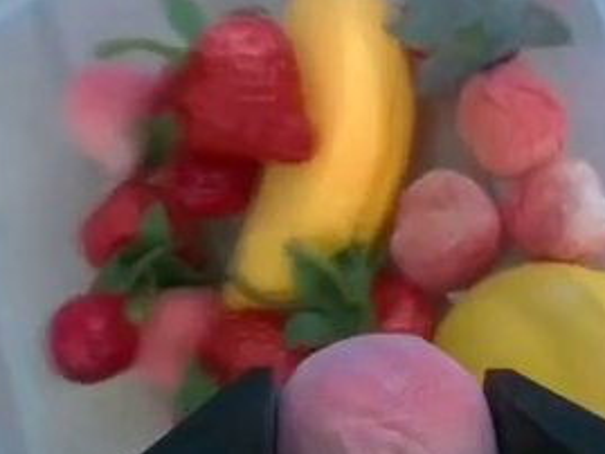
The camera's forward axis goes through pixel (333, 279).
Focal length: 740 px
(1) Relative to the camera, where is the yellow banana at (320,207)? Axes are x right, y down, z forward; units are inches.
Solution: (-0.1, -0.6, 6.9)
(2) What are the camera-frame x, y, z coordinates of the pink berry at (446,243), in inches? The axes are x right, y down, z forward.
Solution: (1.1, -0.3, 6.8)
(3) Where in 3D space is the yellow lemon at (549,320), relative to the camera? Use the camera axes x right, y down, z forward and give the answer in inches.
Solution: (1.9, 0.4, 6.4)
